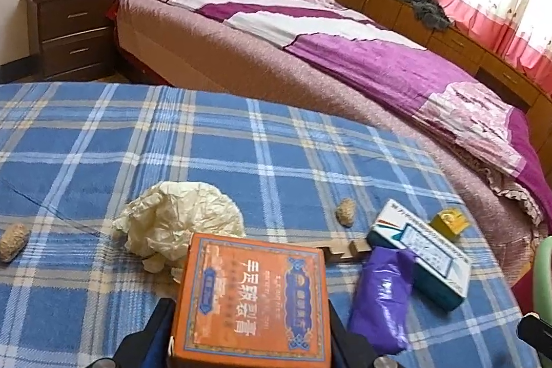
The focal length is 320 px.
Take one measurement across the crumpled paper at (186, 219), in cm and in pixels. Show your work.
Real size ≈ 5.7 cm
Edge pixels: (135, 256), (223, 193)
Size in the image = √((223 - 135)² + (256 - 193)²) = 108 px
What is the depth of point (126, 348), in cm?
8.3
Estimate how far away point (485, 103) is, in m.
1.00
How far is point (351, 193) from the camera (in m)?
0.26
